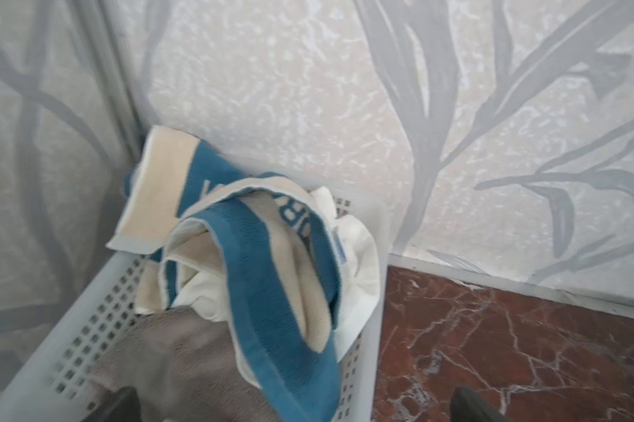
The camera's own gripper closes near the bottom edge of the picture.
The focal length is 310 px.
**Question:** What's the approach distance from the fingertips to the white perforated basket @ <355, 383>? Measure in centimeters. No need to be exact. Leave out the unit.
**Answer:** 11

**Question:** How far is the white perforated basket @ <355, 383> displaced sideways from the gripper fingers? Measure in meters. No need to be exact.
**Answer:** right by 0.05

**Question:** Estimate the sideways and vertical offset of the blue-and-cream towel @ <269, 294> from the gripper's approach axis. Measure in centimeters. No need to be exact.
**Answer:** left by 2, then down by 8

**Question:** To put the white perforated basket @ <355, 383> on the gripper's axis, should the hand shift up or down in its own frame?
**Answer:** down

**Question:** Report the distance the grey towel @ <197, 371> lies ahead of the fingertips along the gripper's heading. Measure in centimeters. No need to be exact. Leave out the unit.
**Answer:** 15

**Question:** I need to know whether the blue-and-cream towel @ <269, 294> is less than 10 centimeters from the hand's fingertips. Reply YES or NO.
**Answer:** NO

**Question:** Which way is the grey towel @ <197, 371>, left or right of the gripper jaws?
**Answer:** left

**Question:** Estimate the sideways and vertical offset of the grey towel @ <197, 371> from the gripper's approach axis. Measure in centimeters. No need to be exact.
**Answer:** left by 9, then down by 16

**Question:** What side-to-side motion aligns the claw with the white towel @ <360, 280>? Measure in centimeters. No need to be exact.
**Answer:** right by 7

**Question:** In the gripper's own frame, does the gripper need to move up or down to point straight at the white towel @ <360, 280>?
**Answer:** down

